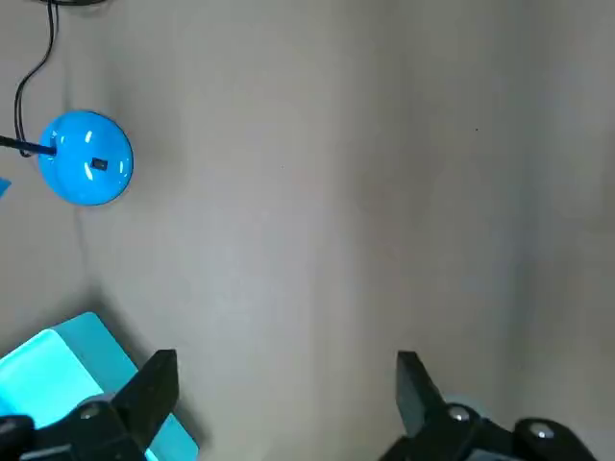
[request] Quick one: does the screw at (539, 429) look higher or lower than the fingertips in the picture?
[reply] The screw at (539, 429) is lower in the picture.
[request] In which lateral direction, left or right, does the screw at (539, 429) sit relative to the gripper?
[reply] Looks like right.
